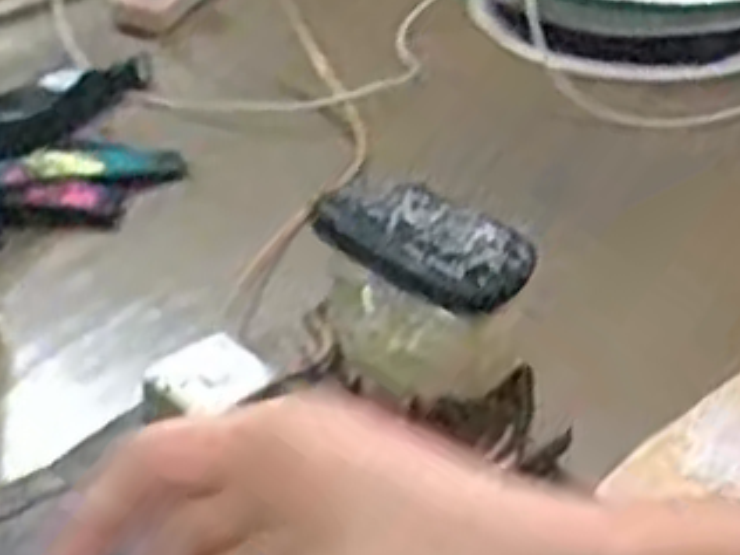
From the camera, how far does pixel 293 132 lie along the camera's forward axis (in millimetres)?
926

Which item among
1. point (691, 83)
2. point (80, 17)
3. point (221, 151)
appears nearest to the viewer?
point (221, 151)

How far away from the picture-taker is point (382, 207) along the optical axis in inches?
25.20

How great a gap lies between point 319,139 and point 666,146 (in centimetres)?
23.4

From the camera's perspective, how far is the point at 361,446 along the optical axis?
35.2 cm

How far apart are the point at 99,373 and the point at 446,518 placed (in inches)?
17.53

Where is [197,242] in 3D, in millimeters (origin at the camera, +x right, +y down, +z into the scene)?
(-102, -21, 881)

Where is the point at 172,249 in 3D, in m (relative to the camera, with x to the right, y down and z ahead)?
(-0.116, -0.017, 0.869)

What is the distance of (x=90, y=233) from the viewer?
853 millimetres

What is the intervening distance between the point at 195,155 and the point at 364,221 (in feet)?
0.96

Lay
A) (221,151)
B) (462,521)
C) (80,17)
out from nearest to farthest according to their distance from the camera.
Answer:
(462,521) < (221,151) < (80,17)

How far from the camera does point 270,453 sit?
13.90 inches

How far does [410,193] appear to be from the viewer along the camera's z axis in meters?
0.64

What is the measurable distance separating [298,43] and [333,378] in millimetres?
359

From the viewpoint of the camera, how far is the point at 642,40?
1000 mm

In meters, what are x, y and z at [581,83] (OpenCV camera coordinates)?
(0.142, -0.131, 0.975)

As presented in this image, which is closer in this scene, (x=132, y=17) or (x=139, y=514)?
(x=139, y=514)

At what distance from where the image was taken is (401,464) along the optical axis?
1.151ft

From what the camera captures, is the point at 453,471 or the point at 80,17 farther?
the point at 80,17

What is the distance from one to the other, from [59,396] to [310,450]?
0.43 meters

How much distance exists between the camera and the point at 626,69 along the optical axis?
3.298 ft

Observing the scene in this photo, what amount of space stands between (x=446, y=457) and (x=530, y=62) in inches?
26.55

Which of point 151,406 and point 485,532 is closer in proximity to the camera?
point 485,532
